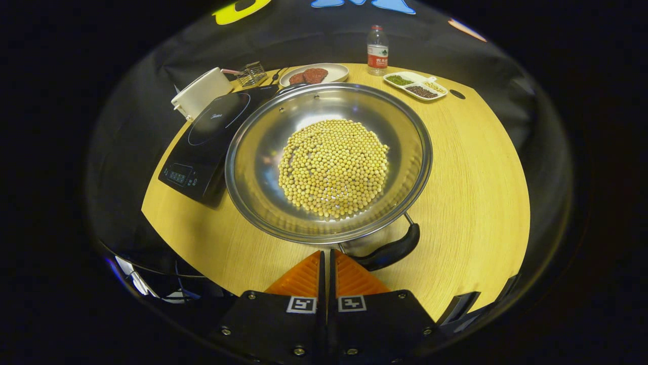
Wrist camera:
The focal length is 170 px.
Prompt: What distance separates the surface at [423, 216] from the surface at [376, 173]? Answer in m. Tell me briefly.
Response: 0.096 metres

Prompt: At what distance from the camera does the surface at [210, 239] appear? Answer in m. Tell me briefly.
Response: About 0.223 metres.

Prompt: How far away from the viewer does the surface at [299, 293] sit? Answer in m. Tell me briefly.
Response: I'd say 0.078 metres.

